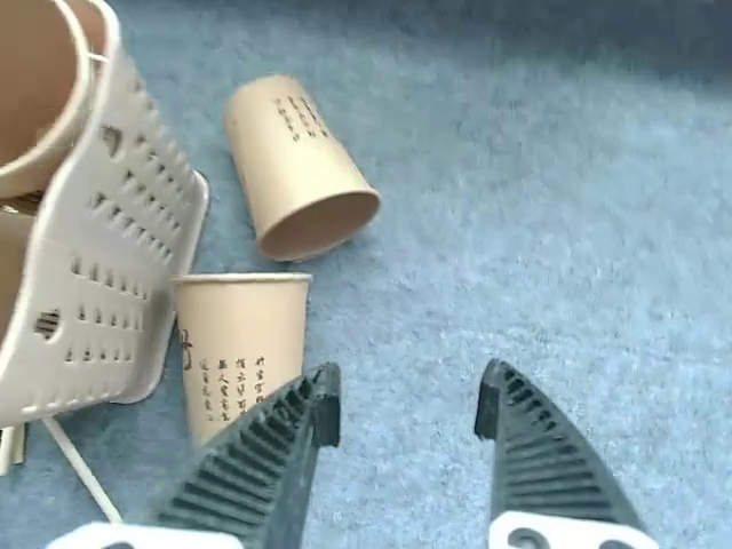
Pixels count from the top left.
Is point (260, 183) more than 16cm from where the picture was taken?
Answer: yes
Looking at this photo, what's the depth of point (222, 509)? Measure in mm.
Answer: Looks like 81mm.
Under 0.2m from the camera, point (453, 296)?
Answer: no
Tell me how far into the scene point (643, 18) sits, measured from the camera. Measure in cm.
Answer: 37.8cm from the camera.
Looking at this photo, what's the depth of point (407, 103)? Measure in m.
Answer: Its depth is about 0.345m.
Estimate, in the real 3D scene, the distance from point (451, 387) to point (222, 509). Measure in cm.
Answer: Roughly 24.4cm.
